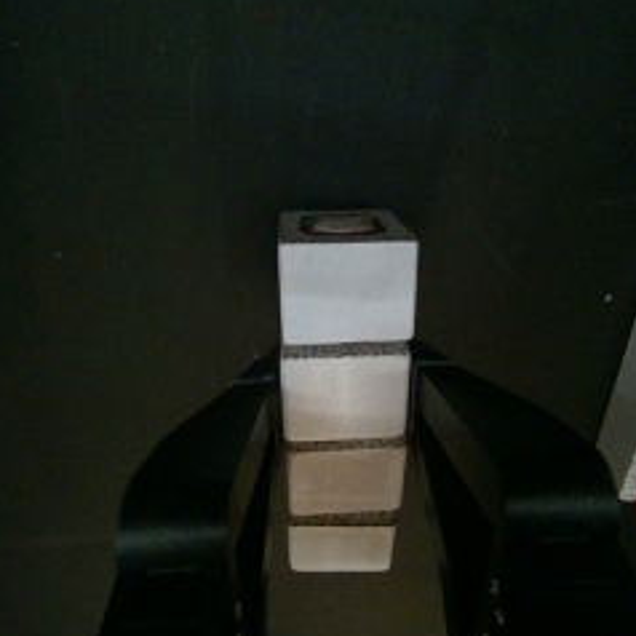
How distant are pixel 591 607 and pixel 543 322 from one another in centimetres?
14.0

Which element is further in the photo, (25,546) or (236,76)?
(25,546)

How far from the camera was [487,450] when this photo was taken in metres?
0.079

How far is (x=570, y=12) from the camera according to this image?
0.474 feet

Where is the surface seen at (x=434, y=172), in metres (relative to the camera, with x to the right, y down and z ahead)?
(0.047, -0.044, 0.168)

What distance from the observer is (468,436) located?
0.085 m

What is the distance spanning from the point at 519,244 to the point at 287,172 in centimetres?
10.0

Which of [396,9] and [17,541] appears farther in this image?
[17,541]

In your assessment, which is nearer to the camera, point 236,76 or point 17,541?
point 236,76

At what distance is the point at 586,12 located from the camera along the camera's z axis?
0.144 meters

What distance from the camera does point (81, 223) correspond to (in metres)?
0.175

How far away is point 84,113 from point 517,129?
0.547 feet

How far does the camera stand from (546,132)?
0.159 meters

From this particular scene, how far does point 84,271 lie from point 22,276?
29mm

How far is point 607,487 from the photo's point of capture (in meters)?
0.072

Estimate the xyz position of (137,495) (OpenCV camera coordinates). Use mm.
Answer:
(-31, 23, 73)

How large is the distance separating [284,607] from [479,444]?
21.4 centimetres

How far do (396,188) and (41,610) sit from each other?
290mm

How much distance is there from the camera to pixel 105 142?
0.164 metres

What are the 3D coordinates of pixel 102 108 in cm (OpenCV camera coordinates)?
(-8.3, -6.0, 16.0)

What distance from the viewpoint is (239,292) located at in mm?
186
